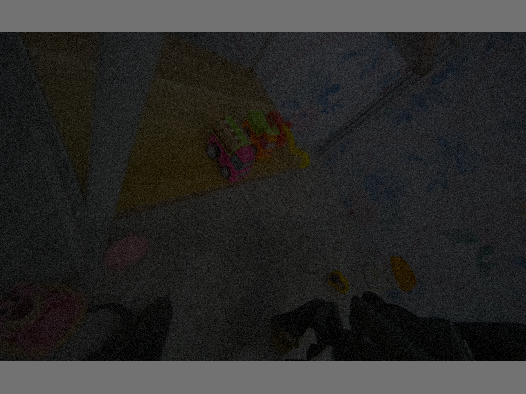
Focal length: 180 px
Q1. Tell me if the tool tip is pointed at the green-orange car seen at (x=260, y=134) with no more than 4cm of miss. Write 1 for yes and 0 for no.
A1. 0

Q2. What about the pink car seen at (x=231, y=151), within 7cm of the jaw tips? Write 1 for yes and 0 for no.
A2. 0

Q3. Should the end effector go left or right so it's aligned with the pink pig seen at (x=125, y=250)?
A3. Left.

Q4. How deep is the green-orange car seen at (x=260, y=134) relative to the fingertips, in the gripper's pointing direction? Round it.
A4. Approx. 16cm.

